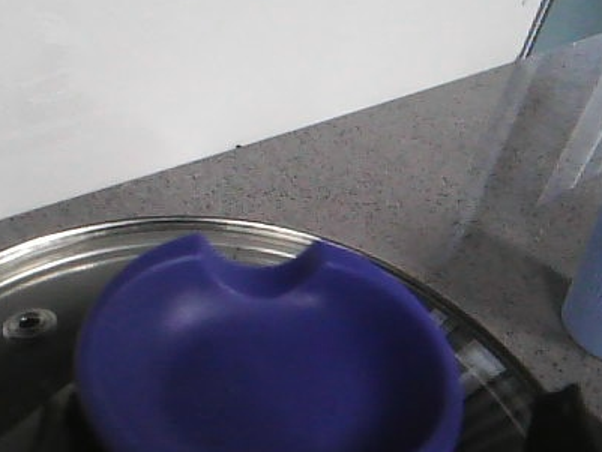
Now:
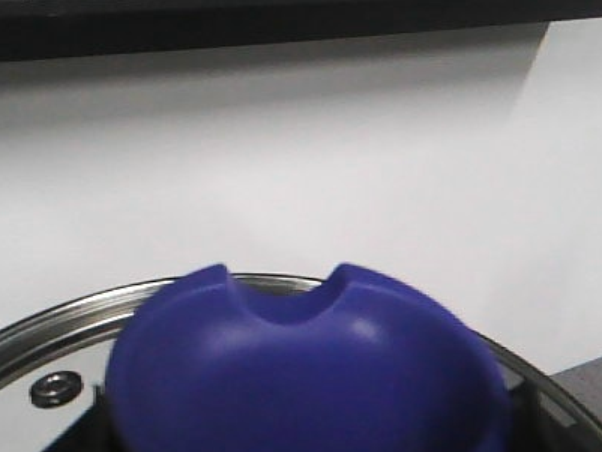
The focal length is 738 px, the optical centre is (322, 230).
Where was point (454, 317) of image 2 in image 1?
moved
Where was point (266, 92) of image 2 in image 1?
out of view
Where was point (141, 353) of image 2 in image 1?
on the gripper
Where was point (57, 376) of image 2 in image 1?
moved
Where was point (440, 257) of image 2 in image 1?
out of view
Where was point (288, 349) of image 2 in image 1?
moved
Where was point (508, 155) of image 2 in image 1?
out of view
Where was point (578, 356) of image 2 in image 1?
[302, 117]
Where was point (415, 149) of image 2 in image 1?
out of view
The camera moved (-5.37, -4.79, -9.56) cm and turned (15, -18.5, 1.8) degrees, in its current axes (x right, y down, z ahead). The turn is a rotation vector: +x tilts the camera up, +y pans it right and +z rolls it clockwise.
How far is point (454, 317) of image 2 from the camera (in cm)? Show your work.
In image 1: it moved, so can't triangulate
Estimated depth ≈ 12.7 cm
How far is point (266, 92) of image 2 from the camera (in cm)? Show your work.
In image 1: out of view, so can't triangulate
Estimated depth ≈ 38.6 cm
